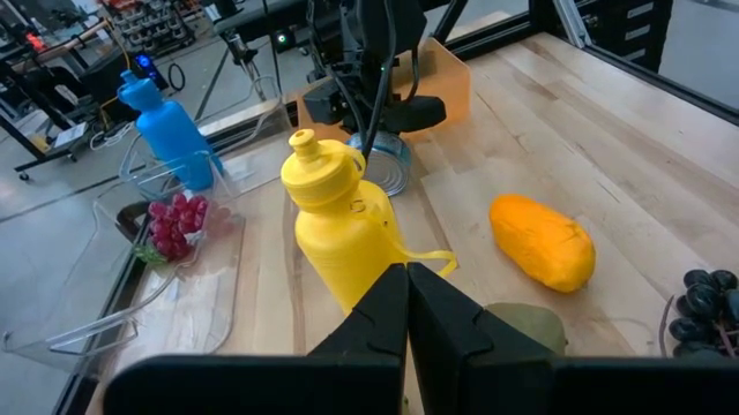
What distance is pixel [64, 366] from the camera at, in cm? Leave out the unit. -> 34.6
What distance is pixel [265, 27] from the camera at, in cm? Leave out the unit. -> 95.5
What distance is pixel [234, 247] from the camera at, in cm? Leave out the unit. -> 49.8
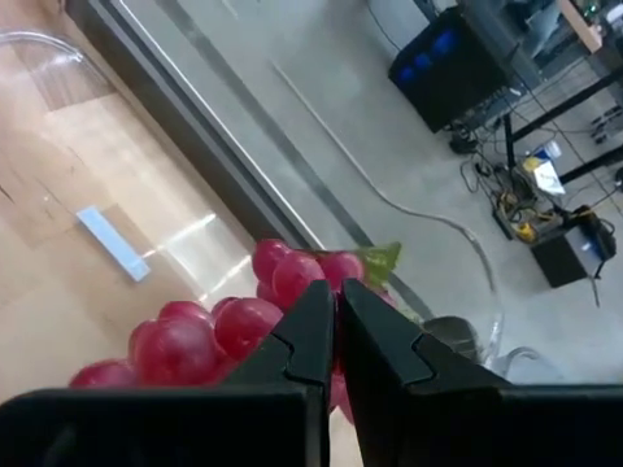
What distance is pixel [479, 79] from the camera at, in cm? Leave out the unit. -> 219.0
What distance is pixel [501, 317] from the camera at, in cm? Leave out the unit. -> 210.6
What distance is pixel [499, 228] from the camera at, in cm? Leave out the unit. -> 250.4
